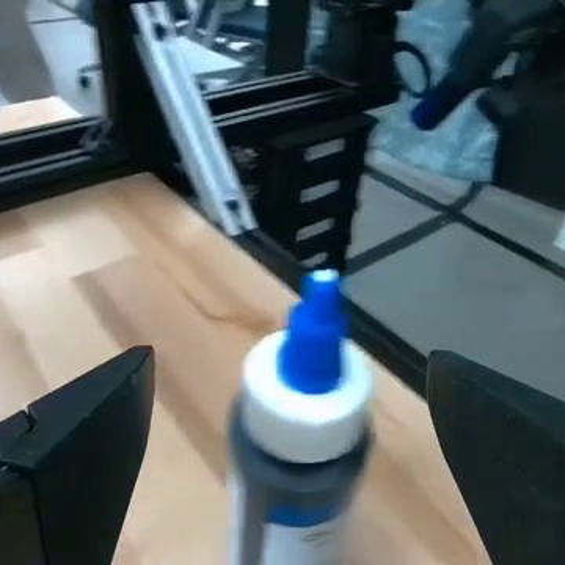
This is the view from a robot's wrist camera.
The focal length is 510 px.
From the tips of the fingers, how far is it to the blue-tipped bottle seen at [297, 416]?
0.010 m
